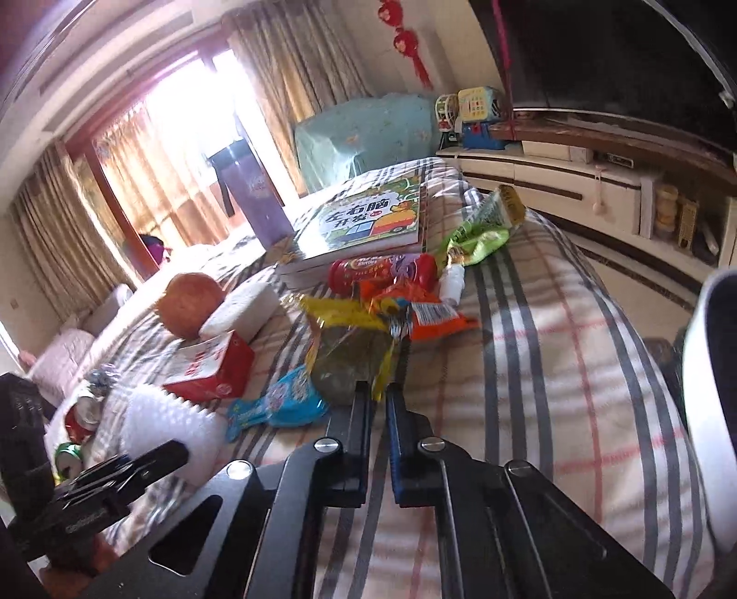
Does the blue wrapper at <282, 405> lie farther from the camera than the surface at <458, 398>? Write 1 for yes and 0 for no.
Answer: 1
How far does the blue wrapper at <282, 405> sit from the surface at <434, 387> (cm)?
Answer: Best guess: 9.2 centimeters.
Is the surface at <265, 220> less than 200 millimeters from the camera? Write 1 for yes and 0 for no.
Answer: 0
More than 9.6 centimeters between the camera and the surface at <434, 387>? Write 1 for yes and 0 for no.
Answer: 1
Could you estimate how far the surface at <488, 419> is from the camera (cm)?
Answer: Roughly 12.1 centimeters.
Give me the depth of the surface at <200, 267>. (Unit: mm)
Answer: About 581 millimeters.
